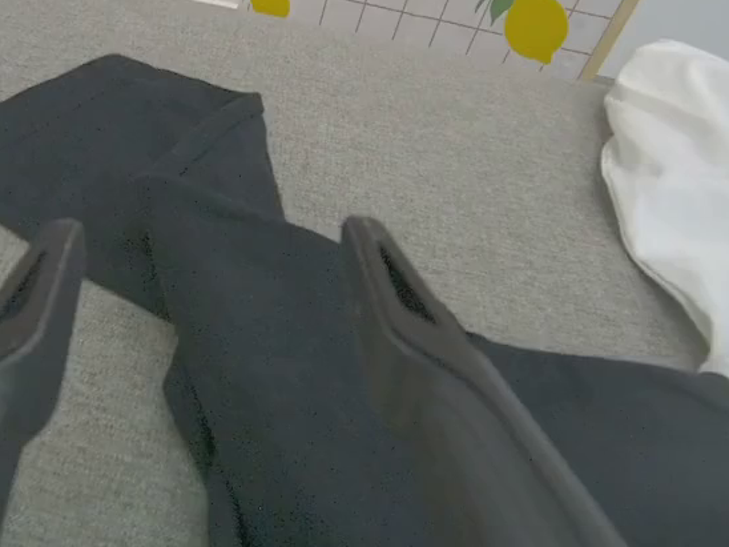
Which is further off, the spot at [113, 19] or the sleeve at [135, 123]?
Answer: spot at [113, 19]
